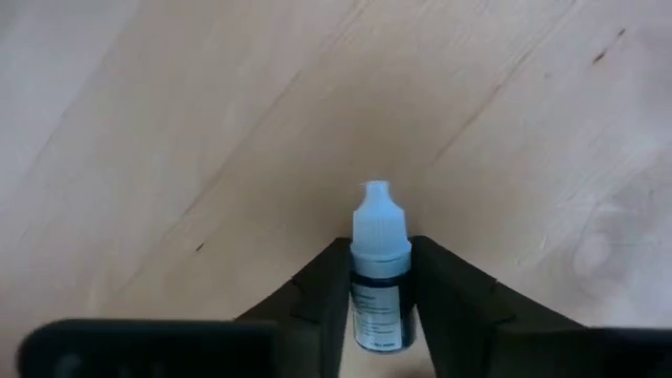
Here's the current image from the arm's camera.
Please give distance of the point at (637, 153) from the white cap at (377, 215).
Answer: roughly 0.085 m
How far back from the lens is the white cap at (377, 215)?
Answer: About 0.096 m from the camera.
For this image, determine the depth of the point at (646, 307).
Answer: 0.114 m from the camera.
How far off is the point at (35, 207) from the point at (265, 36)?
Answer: I get 0.089 m.
